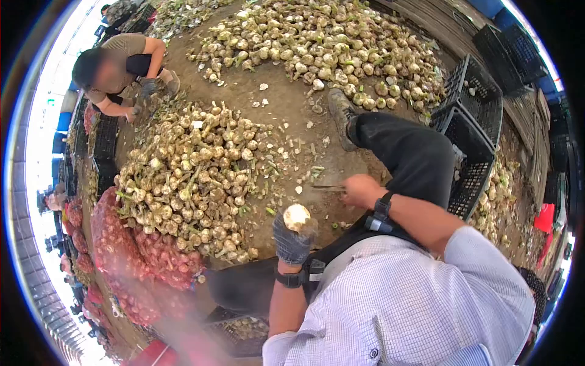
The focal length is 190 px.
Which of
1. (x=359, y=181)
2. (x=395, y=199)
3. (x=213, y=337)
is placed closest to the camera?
(x=395, y=199)

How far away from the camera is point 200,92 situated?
2.676 ft

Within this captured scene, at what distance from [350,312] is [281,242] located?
0.177 m

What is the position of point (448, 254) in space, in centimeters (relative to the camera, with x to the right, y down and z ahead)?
(27.8, 11.5, 23.6)

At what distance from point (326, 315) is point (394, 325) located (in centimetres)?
12.2

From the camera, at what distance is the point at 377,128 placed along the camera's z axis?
516mm

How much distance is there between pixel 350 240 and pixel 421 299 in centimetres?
27.8

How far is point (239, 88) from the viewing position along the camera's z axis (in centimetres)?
77.8

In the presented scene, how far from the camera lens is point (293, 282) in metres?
0.340

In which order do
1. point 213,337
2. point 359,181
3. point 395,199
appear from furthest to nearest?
point 213,337 > point 359,181 > point 395,199

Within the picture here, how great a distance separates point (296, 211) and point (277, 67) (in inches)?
29.03

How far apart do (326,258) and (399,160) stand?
0.299 metres

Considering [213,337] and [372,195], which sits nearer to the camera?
[372,195]

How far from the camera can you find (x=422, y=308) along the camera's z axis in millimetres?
159

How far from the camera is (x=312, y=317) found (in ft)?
0.899

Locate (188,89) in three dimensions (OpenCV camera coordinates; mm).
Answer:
(-600, -567, 815)

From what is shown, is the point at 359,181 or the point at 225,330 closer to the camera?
the point at 359,181

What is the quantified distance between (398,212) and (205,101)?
3.161 feet

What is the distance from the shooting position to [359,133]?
0.595m

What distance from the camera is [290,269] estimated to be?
0.342 meters

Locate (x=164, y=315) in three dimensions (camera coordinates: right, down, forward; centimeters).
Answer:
(-72.4, 69.2, 66.7)

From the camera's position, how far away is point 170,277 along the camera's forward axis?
2.081 ft
